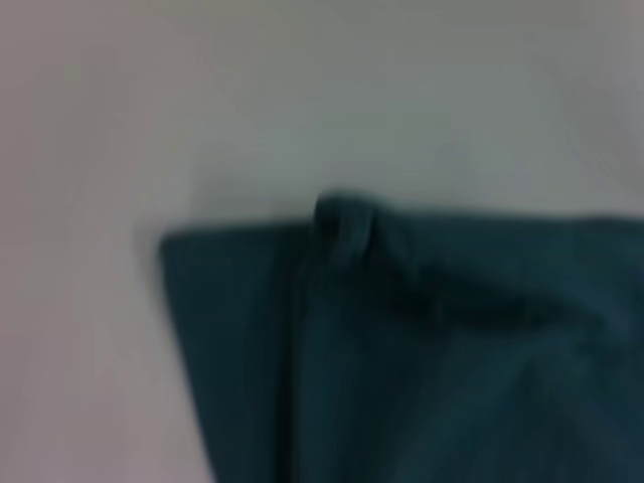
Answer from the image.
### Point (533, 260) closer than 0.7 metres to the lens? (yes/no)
Yes.

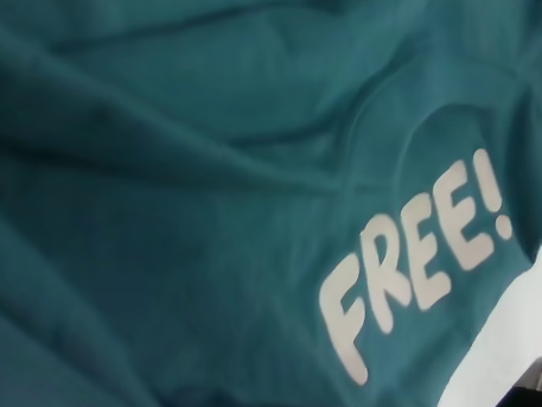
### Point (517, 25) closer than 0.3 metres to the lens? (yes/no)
No.

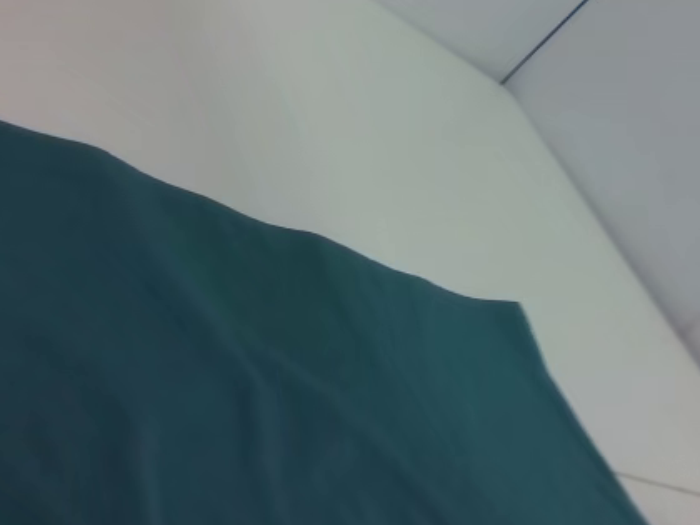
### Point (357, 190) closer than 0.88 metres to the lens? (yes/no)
Yes.

